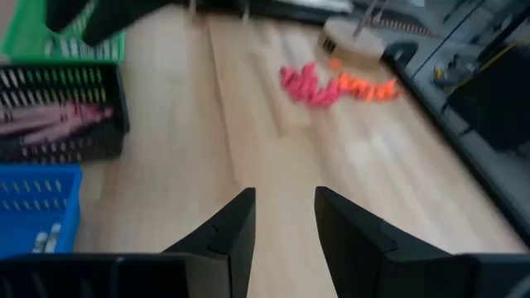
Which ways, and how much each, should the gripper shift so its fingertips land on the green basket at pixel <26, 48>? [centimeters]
Left by 28.6 cm, then up by 5.8 cm, then forward by 23.5 cm.
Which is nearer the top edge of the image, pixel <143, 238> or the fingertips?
The fingertips.
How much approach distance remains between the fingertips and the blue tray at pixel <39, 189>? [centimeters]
Roughly 9.5 cm.
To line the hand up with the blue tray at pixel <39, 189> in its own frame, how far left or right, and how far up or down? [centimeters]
Left by 19.3 cm, then down by 5.0 cm.
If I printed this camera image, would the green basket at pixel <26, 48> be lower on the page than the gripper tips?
No.
